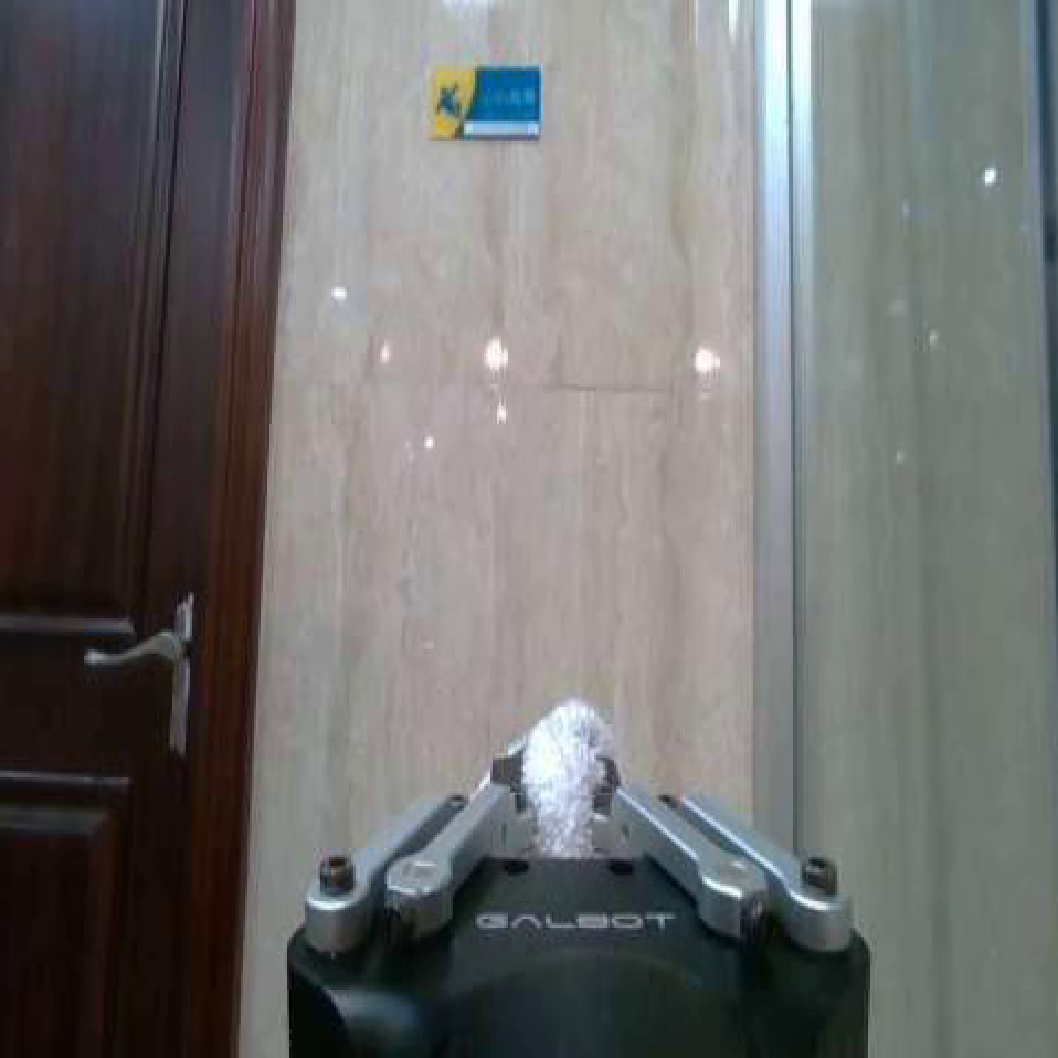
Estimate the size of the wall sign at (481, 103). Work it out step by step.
Actual size: about 12.0 cm
Edge pixels: (431, 103), (540, 103)
Size in the image = 540 - 431 = 109 px
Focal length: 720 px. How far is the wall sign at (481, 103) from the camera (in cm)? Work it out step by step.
Distance = focal length * actual size / size in the image = 720 * 12.0 / 109 = 79.3 cm
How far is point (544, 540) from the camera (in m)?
0.747
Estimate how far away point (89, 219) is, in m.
0.897
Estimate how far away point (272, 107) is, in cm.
78.5
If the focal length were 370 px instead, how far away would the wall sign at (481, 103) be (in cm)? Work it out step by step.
Distance = focal length * actual size / size in the image = 370 * 12.0 / 109 = 40.7 cm
